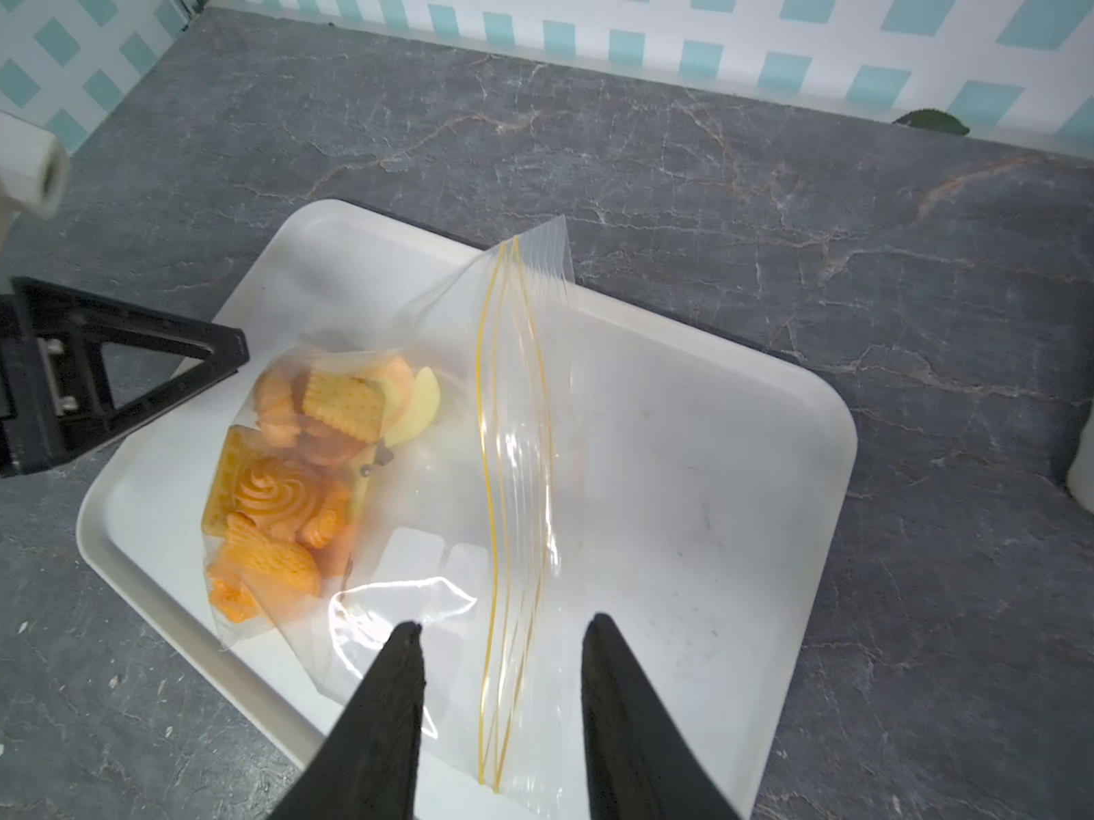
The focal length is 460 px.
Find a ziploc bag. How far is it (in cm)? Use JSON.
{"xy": [395, 499], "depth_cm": 25.7}
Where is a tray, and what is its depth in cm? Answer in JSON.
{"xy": [719, 431], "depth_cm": 24.5}
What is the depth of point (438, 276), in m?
0.32
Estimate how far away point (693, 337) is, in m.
0.26
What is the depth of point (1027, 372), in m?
0.23
